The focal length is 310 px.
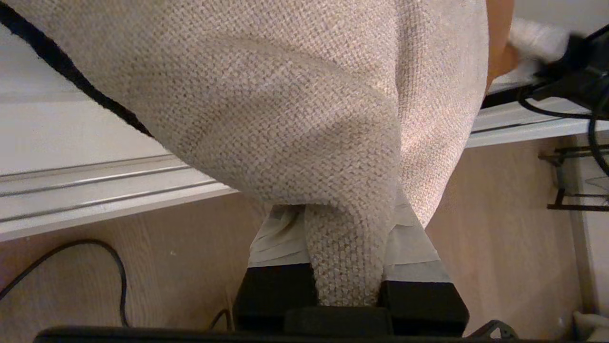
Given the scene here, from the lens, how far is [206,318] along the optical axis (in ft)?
2.27

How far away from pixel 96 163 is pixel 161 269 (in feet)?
0.82

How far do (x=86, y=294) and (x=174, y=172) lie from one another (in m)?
0.28

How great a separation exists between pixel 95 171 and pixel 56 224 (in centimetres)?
10.6

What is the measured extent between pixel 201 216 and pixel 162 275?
0.15 meters

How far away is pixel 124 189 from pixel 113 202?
30mm

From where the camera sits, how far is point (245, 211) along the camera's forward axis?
2.545 feet

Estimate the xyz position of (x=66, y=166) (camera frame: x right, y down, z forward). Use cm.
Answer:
(-41.2, -1.5, 53.5)

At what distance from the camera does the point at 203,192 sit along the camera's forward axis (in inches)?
26.17

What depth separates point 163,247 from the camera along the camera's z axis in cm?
66.2

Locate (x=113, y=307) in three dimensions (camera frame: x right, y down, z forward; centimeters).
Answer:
(-37.1, 25.5, 59.9)

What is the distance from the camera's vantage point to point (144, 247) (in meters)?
0.64

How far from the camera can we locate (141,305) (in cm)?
62.5

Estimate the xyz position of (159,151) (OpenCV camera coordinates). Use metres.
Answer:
(-0.292, -0.047, 0.622)

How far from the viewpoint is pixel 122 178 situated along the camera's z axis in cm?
58.1

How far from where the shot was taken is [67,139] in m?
0.54

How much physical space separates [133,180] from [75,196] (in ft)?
0.31

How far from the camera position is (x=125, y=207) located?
0.58 meters
